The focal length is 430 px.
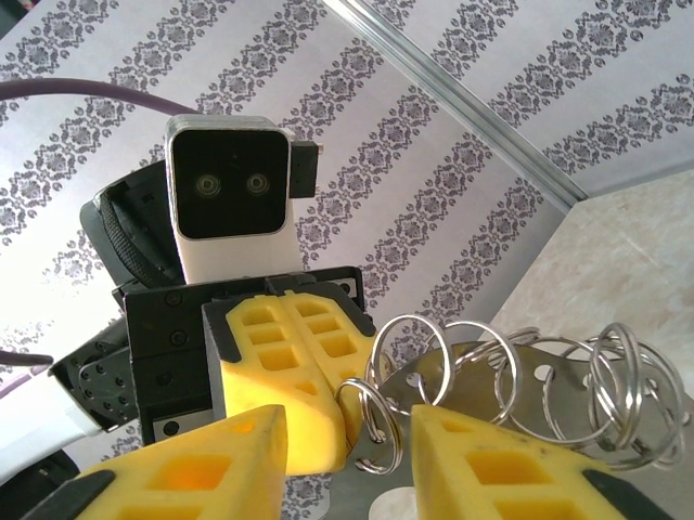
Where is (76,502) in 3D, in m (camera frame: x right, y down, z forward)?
(-0.037, 0.032, 0.057)

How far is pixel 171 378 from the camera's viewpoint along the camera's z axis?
16.2 centimetres

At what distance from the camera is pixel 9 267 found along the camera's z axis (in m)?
0.684

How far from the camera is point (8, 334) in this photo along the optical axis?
0.681 m

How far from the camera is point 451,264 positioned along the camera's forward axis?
792mm

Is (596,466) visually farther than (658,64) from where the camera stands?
No

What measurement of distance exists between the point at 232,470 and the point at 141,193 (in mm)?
187

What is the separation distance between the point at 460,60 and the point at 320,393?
75.6 cm

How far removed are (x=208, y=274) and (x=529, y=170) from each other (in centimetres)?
77.6

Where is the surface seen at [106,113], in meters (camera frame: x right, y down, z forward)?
(-0.408, -0.257, 0.717)

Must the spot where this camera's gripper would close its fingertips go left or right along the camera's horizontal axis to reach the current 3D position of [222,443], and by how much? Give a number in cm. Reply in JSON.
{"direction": "left", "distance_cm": 2.2}

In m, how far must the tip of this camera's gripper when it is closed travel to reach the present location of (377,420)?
0.013

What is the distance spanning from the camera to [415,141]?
794 mm

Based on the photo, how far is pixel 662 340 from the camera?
40.3 cm

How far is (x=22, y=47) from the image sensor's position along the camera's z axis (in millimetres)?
699

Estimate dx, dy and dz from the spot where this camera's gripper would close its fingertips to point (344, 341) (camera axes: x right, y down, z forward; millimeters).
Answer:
(-2, -11, 41)

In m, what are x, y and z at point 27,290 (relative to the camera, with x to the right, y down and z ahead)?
(-0.521, 0.043, 0.688)

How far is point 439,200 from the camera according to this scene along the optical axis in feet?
2.608

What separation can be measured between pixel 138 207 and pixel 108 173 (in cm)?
59.1

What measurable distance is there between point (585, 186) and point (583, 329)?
0.383m

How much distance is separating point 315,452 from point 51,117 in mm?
822

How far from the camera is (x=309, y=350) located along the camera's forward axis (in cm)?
12.6

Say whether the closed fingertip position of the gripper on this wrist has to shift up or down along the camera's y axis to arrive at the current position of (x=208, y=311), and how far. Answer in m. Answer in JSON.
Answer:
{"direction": "up", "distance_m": 0.020}

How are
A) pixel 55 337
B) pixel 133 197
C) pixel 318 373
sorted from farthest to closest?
pixel 55 337 > pixel 133 197 > pixel 318 373

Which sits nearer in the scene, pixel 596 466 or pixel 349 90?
pixel 596 466

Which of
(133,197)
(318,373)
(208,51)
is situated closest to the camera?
(318,373)

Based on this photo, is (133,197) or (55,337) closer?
(133,197)
